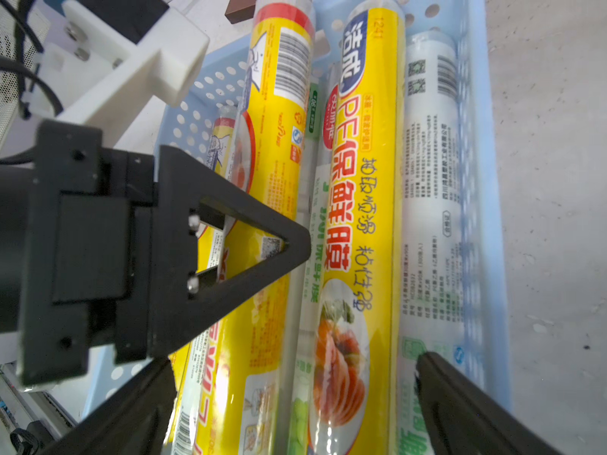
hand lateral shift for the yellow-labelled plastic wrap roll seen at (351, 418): 24 millimetres to the right.
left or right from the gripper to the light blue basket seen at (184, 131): Left.
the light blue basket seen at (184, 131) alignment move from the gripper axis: 114 millimetres to the left; 48 millimetres up.
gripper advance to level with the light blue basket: 213 millimetres.
